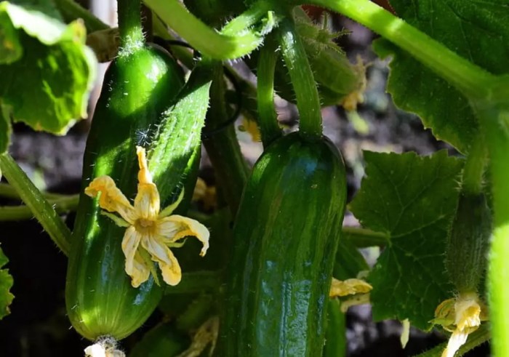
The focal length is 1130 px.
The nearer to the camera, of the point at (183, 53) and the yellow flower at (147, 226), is the yellow flower at (147, 226).
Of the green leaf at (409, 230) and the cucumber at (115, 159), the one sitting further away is the green leaf.
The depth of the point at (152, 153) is 0.518 m.
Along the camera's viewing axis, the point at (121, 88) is 0.531 m out.
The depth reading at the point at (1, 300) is 0.576 m.
